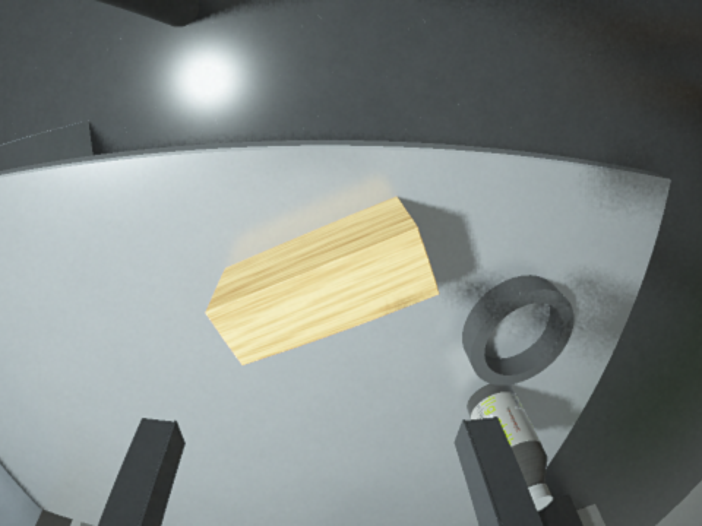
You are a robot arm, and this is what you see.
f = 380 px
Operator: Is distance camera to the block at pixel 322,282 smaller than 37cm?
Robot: Yes
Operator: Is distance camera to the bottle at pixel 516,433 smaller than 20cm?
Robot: No
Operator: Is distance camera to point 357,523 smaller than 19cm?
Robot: No
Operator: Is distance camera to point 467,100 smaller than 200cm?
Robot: Yes
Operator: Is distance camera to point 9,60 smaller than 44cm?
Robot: No
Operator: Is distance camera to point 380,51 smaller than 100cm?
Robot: Yes
